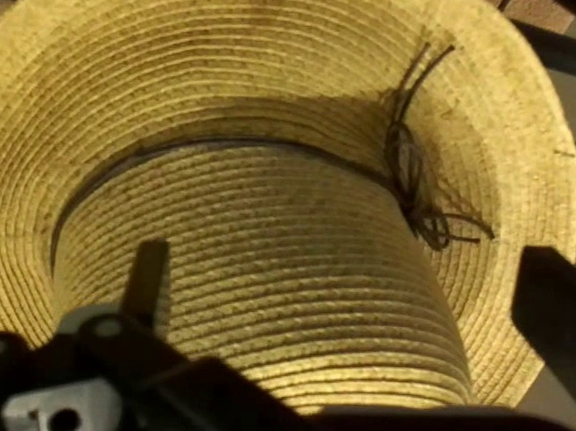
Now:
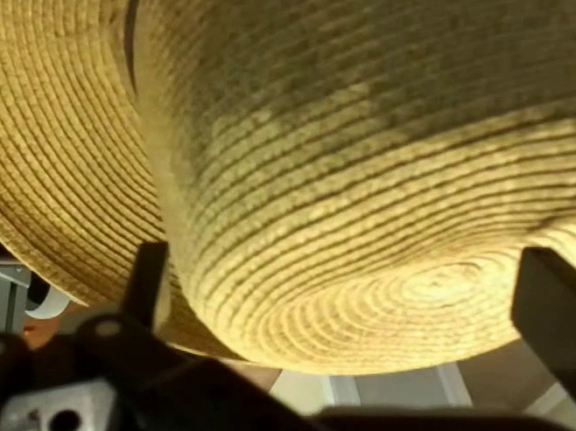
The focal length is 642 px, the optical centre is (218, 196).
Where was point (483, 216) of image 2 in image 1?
out of view
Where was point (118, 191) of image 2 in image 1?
hidden
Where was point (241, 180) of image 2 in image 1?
hidden
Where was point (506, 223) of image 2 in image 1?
out of view
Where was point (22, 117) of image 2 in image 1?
out of view
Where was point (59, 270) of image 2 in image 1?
out of view
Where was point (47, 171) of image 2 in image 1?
out of view
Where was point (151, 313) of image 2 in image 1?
on the gripper
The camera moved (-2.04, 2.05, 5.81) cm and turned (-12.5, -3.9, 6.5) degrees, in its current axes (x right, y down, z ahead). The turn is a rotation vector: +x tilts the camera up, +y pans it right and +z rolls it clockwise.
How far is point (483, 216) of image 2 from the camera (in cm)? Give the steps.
In image 1: out of view, so can't triangulate
Depth ≈ 14.5 cm
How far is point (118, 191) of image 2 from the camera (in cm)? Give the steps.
In image 1: hidden, so can't triangulate
Depth ≈ 26.2 cm
